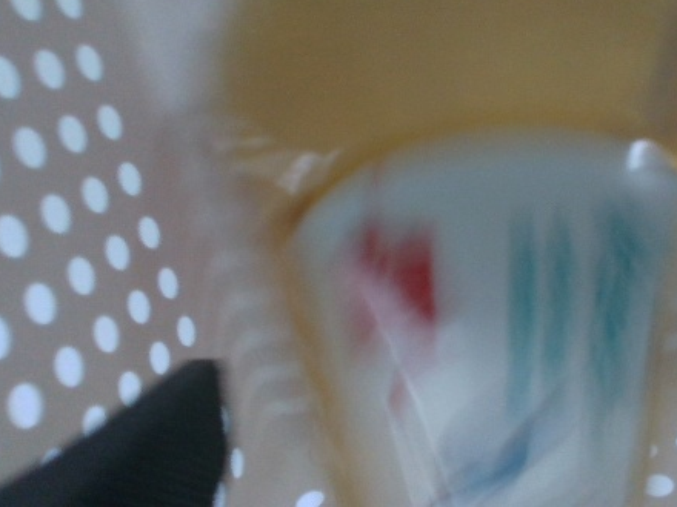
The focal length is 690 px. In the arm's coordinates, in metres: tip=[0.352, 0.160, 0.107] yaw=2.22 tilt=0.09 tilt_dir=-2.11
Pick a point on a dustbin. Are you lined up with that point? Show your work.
Dustbin: at (34, 185)
Going straight down, the gripper lands at: (459, 189)
Offset right in the picture ≈ -0.108 m
Offset up in the picture ≈ 0.026 m
Picture right, in the arm's axes = (cos(yaw), sin(yaw)) = (cos(2.22), sin(2.22)) = (-0.605, 0.797)
Picture up, in the arm's axes = (-sin(yaw), cos(yaw)) = (-0.797, -0.605)
Move = offset right × picture right + offset up × picture up = -0.108 × (-0.605, 0.797) + 0.026 × (-0.797, -0.605) = (0.045, -0.102) m
Goal = tip + move = (0.352, 0.160) + (0.045, -0.102) = (0.397, 0.058) m
Length of the move = √(0.045² + (-0.102)²) = 0.111 m
Lined up (within 0.02 m)? 0.111 ≥ 0.02, so no
